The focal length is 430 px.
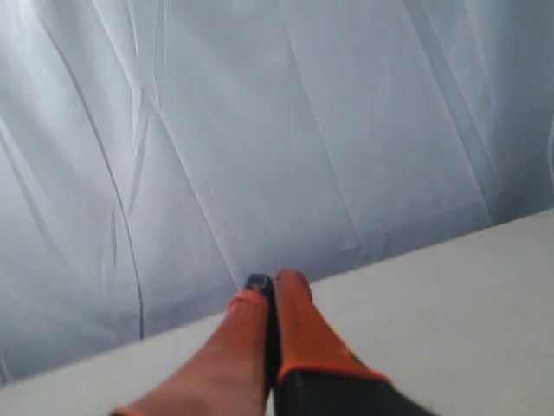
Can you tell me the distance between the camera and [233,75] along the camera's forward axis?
0.697 meters

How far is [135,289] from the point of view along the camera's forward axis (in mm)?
816

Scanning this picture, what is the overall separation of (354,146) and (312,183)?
0.311 feet

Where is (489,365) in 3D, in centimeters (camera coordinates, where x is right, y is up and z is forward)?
(20.5, -16.7, 41.4)

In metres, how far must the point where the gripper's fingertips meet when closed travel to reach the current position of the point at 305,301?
0.025

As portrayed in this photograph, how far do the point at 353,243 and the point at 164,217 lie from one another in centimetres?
34.4

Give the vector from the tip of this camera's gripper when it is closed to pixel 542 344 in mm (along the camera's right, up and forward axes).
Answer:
(258, -116, 295)

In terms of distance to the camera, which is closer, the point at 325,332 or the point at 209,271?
the point at 325,332

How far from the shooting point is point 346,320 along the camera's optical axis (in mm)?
574

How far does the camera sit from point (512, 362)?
16.04 inches

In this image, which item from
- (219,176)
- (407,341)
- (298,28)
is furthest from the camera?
(219,176)

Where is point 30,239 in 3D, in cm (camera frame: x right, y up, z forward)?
(-45.6, -9.0, 80.1)

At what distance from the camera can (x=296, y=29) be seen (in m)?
0.673

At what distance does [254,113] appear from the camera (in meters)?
0.713

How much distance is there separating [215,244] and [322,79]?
34.8 centimetres

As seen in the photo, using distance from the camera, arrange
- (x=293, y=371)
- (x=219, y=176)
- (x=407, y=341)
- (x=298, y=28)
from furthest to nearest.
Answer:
(x=219, y=176) → (x=298, y=28) → (x=407, y=341) → (x=293, y=371)

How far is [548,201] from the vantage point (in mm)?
731

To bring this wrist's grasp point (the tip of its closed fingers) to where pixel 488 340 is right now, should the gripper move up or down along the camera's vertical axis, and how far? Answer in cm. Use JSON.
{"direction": "down", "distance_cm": 12.2}

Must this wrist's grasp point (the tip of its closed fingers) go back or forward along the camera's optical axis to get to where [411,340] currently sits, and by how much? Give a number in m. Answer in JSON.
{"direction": "forward", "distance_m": 0.368}

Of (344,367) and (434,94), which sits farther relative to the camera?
(434,94)

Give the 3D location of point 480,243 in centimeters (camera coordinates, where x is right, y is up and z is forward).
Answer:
(30.5, -7.8, 64.0)

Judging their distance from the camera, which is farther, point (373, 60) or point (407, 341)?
point (373, 60)

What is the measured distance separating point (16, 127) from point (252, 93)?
16.20 inches

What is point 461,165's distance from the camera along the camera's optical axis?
2.364 ft

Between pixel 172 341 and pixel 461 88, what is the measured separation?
61.9 cm

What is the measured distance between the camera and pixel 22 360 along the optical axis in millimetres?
873

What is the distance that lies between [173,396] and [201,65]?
2.241 feet
